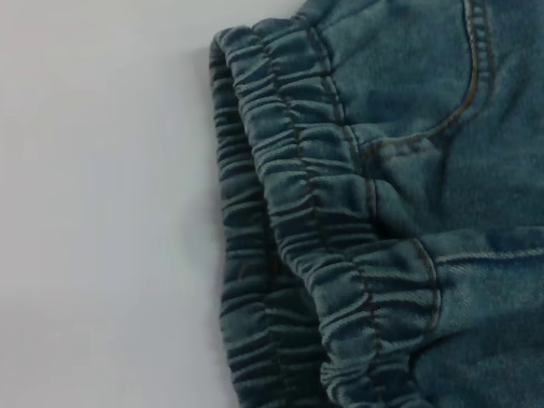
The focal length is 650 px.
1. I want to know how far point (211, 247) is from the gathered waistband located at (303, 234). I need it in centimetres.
approx. 4.9 cm
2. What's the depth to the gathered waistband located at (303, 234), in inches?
approx. 12.1 in
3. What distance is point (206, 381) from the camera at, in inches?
approx. 11.8 in
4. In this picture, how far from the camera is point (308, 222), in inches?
approx. 12.2 in
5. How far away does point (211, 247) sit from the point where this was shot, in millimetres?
approx. 326 mm
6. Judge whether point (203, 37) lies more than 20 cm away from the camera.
yes
